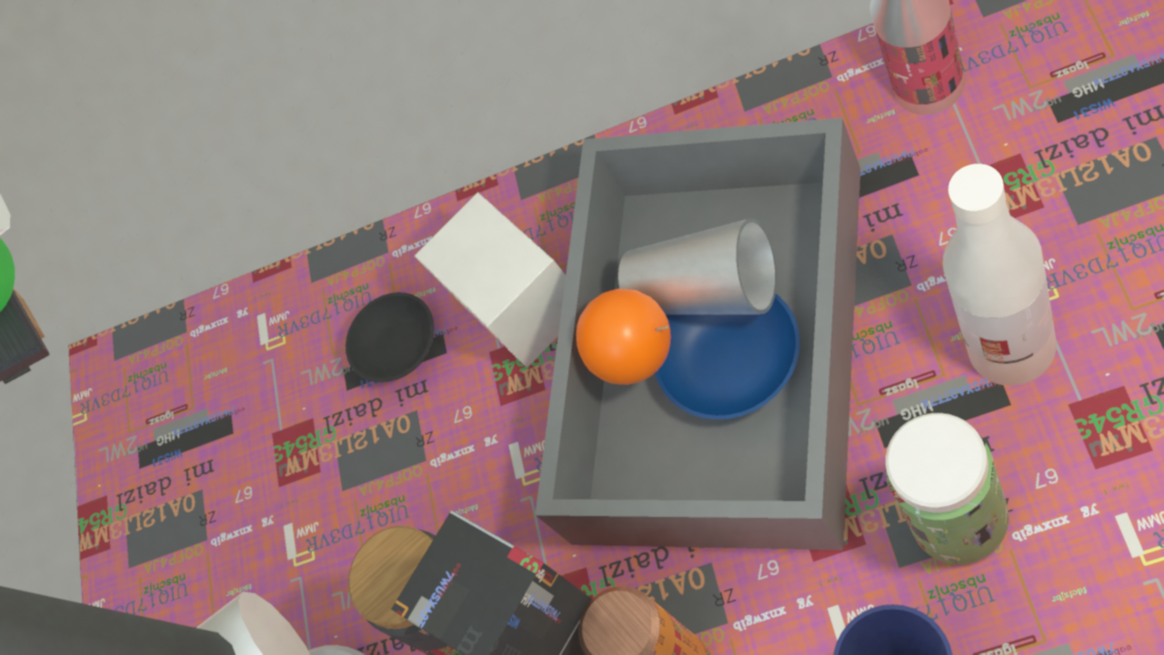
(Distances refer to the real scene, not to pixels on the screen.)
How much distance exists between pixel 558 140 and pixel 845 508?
141.9 centimetres

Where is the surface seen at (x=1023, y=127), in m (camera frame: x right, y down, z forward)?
(0.329, -0.149, 1.107)

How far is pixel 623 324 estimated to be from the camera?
1.035 metres

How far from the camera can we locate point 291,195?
8.252 ft

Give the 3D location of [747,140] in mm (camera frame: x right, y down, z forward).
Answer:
(122, -138, 1098)

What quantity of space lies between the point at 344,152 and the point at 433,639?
1.612 meters

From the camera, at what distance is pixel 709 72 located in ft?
7.632

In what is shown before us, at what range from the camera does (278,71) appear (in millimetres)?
2642

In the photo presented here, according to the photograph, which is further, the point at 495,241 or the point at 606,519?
the point at 495,241

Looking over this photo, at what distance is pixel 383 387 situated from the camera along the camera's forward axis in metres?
1.207

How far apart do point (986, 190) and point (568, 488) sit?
37.6 cm

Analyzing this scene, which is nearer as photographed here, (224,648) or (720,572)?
(224,648)

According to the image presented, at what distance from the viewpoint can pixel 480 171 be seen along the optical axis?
2400 millimetres

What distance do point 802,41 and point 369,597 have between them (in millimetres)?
1517

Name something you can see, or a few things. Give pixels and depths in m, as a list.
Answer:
- bottle (998,282): 0.900 m
- jar (947,488): 0.886 m

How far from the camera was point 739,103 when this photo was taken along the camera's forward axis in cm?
120.1

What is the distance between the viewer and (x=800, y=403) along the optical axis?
1.075 m

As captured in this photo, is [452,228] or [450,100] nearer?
[452,228]
